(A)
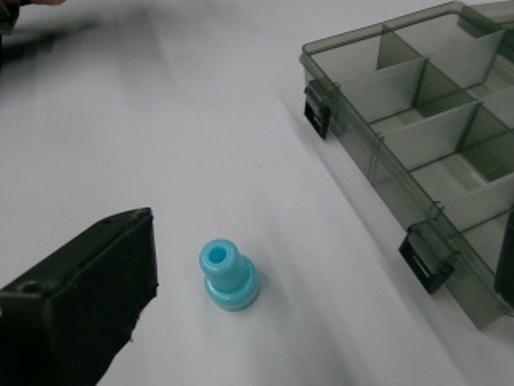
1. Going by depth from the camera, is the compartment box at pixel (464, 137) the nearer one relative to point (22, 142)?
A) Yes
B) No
A
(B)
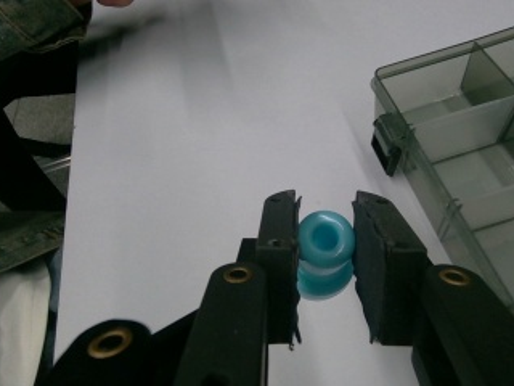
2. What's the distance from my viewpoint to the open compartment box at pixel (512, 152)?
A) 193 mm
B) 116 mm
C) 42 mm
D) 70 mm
A
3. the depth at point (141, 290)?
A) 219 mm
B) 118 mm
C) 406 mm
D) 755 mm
A
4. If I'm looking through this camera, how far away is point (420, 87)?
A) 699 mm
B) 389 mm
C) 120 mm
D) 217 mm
D
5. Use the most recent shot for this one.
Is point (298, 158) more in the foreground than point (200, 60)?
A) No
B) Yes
B
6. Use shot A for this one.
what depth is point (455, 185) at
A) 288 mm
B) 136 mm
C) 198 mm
C
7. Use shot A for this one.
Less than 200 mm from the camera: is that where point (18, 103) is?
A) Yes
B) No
B
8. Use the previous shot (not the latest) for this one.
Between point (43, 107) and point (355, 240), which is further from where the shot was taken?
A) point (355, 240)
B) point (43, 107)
B
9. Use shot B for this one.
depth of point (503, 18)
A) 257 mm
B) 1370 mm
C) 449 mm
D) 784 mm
A
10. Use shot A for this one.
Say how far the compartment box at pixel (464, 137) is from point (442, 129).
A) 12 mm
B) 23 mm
B
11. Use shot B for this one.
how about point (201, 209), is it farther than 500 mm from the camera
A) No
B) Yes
A
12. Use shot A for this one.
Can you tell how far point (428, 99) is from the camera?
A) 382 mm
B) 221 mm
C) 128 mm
B
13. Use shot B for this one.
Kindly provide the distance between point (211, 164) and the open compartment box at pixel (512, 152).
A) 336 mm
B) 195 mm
B
